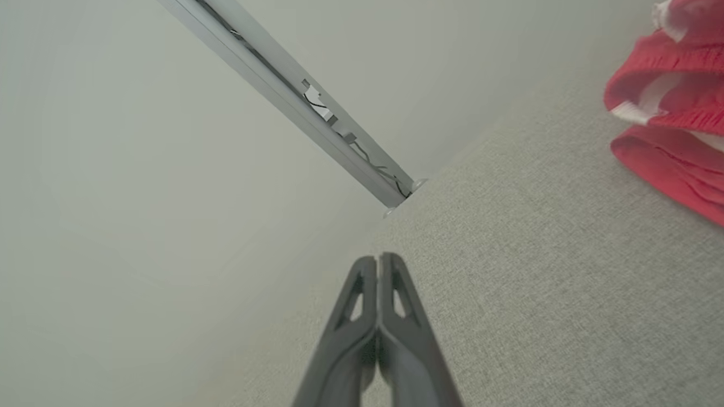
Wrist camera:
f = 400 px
Q1. Does the surface at (174, 59) or the surface at (352, 224) sit farther from the camera?
1. the surface at (352, 224) 2. the surface at (174, 59)
A1. 1.

Q2. What's the distance between the surface at (352, 224) and the surface at (648, 336)?
1. 0.566 m 2. 0.262 m
A2. 1.

Q3. What's the camera's distance to the surface at (689, 380)?
1. 0.169 m 2. 0.258 m 3. 0.111 m
A3. 1.

Q4. Tell me: the surface at (634, 110) or the surface at (491, 102), which is nearer the camera?
1. the surface at (491, 102) 2. the surface at (634, 110)
A4. 2.

Q5. What's the depth of the surface at (32, 178) in this frame?
1. 0.402 m 2. 0.677 m
A5. 2.

